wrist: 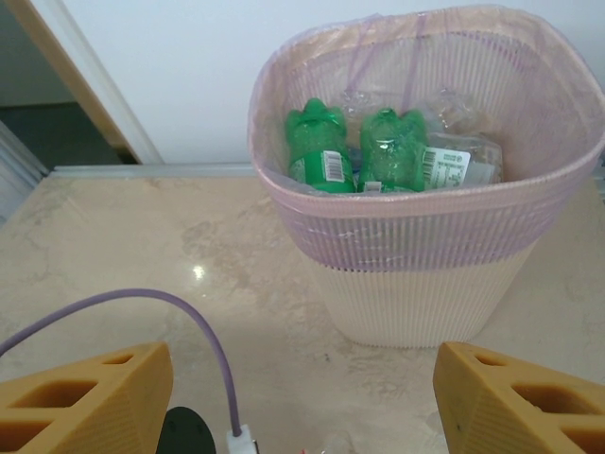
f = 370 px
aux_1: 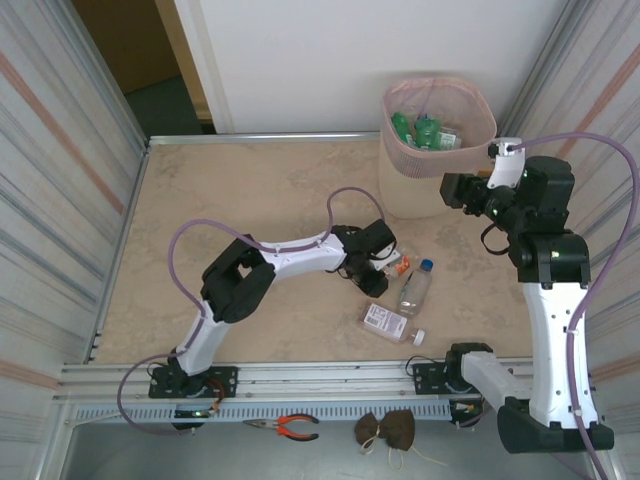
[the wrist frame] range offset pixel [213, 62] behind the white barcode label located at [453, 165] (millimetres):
340
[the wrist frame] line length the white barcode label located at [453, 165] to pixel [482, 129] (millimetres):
126
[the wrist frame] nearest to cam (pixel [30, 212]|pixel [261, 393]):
pixel [261, 393]
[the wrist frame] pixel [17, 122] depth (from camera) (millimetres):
2931
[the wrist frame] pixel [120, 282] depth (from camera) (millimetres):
626
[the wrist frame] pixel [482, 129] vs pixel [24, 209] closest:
pixel [482, 129]
